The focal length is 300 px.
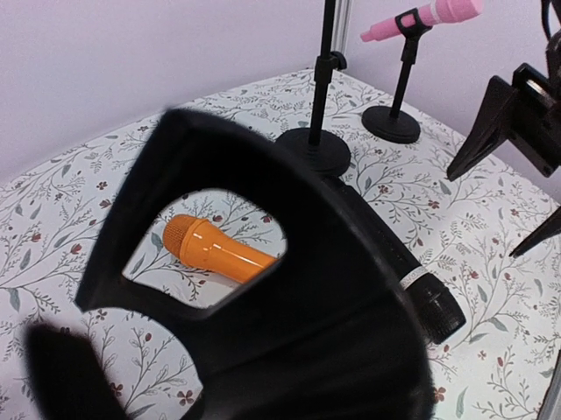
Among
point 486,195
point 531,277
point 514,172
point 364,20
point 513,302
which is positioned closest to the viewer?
point 513,302

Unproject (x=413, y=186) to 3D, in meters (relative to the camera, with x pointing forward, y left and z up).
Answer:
(0.395, -0.193, 0.027)

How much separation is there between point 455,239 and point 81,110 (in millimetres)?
601

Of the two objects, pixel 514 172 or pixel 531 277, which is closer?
pixel 531 277

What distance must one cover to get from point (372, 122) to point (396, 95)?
0.066 meters

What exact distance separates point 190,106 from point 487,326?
1.858ft

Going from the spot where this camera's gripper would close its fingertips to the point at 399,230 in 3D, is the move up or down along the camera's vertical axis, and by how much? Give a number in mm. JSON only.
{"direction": "up", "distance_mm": 22}

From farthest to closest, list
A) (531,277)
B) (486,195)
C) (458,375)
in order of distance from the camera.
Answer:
(486,195), (531,277), (458,375)

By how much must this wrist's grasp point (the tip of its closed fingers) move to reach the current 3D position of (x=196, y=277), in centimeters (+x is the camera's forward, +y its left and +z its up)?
(18.6, 7.9, -1.8)

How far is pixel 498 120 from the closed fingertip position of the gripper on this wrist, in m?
0.196

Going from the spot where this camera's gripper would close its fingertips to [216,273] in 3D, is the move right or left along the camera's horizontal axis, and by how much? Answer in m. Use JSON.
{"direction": "left", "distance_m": 0.060}

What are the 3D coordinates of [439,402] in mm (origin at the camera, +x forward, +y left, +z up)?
(196, -142, -173)

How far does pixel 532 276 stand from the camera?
11.37 inches

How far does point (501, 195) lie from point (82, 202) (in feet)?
2.072

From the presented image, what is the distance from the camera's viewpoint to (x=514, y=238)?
334 millimetres

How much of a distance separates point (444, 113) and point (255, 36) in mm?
447

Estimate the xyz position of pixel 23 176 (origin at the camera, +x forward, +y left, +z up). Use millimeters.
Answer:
(370, 422, 49)

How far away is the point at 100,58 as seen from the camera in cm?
38.8

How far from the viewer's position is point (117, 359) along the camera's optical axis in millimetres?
213

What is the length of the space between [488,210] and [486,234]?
55 mm

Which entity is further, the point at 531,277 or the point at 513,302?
the point at 531,277

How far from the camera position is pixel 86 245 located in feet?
0.962

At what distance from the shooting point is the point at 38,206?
0.328m

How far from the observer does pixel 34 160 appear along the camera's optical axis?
39.7 centimetres

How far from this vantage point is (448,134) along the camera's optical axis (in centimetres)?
51.6

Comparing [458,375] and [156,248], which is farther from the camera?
[156,248]

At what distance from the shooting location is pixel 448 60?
513mm
